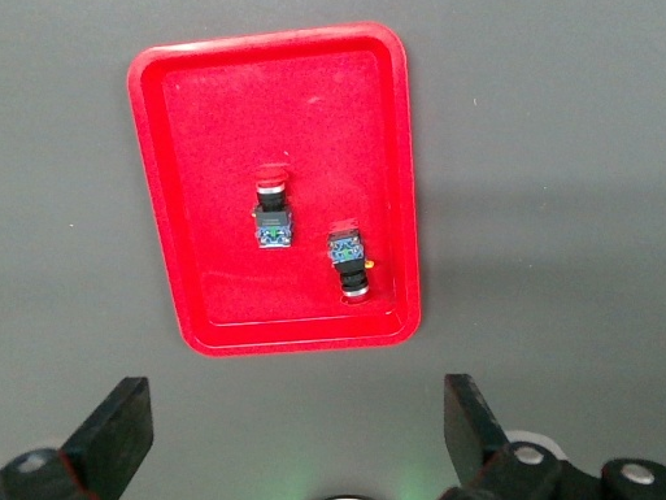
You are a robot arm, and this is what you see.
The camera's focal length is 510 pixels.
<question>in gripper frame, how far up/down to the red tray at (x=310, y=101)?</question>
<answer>148 millimeters up.</answer>
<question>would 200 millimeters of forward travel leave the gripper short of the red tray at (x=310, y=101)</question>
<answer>Yes.</answer>
